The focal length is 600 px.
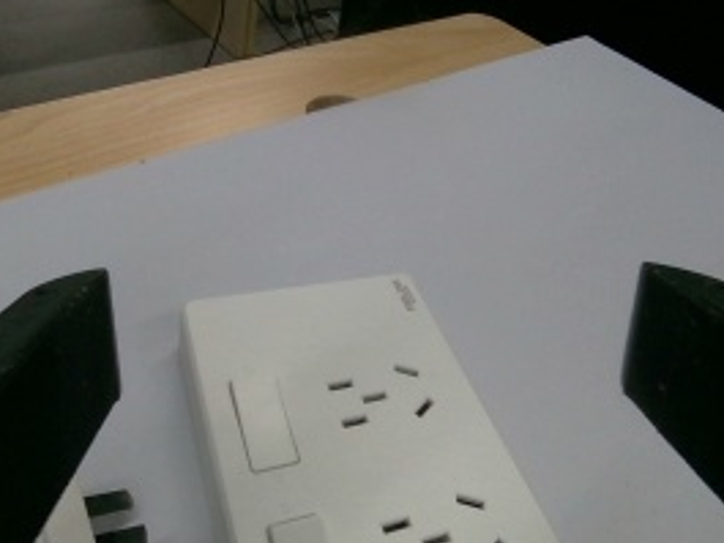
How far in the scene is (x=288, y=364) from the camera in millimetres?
185

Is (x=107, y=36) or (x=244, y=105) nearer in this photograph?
(x=244, y=105)

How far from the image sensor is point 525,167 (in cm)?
34.2

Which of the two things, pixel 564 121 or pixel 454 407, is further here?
pixel 564 121

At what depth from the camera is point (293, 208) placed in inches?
10.76

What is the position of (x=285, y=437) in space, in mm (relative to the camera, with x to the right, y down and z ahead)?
(-22, 47, 167)

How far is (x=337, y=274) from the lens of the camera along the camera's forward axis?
25.2cm

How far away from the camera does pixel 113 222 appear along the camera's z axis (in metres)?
0.241

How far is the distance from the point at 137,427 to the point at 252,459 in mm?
48

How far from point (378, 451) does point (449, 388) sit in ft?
0.113

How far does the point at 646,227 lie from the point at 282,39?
1.548 metres

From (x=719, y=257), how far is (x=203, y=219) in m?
0.262

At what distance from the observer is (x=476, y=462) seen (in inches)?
7.00

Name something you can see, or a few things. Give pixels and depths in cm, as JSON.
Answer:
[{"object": "strip", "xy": [359, 451], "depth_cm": 17.0}, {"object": "white plug", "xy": [88, 536], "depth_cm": 13.2}]

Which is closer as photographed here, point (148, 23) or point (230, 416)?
point (230, 416)

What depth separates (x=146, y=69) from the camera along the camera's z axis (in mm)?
1473

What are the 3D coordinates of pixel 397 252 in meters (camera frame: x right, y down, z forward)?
(0.015, -0.009, 0.269)

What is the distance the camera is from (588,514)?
202mm
